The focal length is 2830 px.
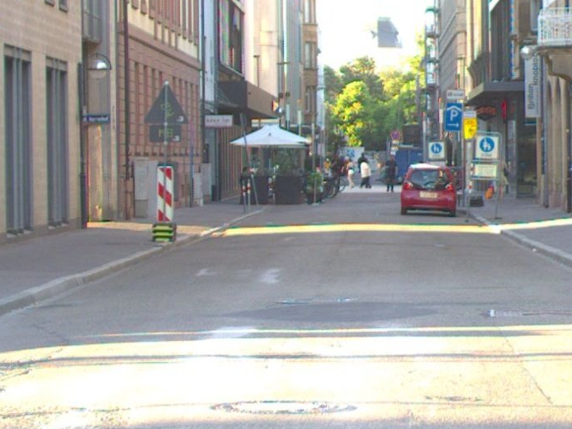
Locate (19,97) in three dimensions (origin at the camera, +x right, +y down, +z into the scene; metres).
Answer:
(-4.41, -1.92, 47.08)

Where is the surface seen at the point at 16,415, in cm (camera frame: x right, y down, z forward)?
(-149, 110, 1570)

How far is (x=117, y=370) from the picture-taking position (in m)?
18.7

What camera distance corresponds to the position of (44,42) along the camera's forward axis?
5050 centimetres

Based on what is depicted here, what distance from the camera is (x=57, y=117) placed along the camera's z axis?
5235 cm

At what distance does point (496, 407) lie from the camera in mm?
15617

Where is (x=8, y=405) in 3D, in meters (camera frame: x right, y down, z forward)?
(-1.59, 1.09, 16.38)

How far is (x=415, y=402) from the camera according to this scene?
51.5ft

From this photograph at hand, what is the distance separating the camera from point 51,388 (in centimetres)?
1750

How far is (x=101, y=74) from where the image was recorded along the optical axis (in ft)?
194

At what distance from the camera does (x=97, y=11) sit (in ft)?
195

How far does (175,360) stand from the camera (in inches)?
754
